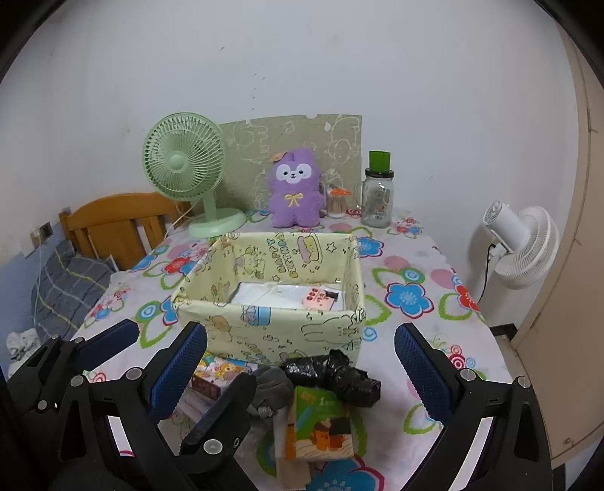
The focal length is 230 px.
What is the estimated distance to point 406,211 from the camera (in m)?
0.65

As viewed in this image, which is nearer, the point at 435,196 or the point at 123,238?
the point at 435,196

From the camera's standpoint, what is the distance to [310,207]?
0.56 metres

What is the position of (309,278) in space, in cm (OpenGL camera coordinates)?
(1.4, -2.9, -34.9)

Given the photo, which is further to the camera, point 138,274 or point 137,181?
point 137,181

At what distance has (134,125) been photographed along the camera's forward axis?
0.57m

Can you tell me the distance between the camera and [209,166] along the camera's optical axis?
45.4 centimetres

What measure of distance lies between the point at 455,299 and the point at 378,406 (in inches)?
9.03

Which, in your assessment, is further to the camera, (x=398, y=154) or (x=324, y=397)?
(x=398, y=154)

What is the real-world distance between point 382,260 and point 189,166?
448 millimetres

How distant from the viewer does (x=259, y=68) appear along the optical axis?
1.594ft

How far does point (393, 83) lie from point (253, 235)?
1.896ft

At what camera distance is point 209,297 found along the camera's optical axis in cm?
28.2

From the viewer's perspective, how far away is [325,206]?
0.61 meters

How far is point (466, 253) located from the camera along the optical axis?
713 mm

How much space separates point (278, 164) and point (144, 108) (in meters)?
0.55

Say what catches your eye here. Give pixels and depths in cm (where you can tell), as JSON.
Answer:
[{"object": "table", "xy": [423, 264], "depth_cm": 41.1}, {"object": "purple plush animal", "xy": [296, 193], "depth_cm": 55.4}, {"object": "white fan", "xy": [525, 242]}, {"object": "mint green desk fan", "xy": [185, 170], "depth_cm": 44.0}, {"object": "crumpled black plastic bag", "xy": [332, 374], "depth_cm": 19.8}, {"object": "green cap", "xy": [379, 162], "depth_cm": 48.2}]

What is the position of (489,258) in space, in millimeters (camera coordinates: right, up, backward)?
(592, 1, -552)
